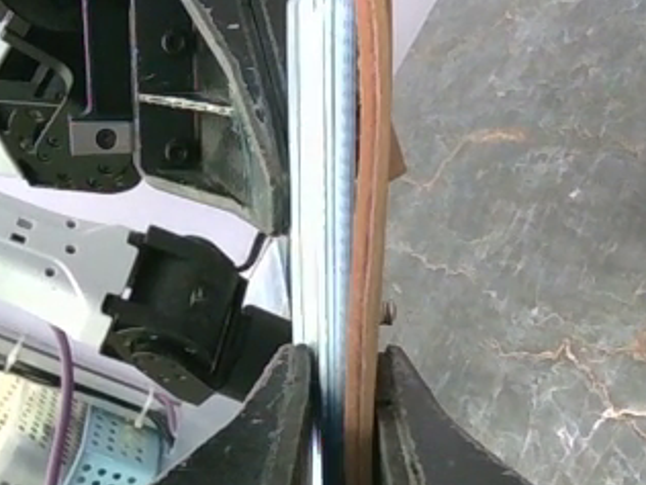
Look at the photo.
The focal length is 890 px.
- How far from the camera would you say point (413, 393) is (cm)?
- 11.7 centimeters
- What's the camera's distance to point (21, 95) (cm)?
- 36.8 centimeters
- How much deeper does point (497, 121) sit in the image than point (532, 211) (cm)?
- 8.3 centimeters
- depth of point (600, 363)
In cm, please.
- 34.0 centimeters
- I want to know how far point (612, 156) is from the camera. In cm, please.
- 39.4 centimeters
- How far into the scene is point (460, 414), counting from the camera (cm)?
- 41.9 centimeters
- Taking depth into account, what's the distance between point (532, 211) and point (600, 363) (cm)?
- 11.6 centimeters
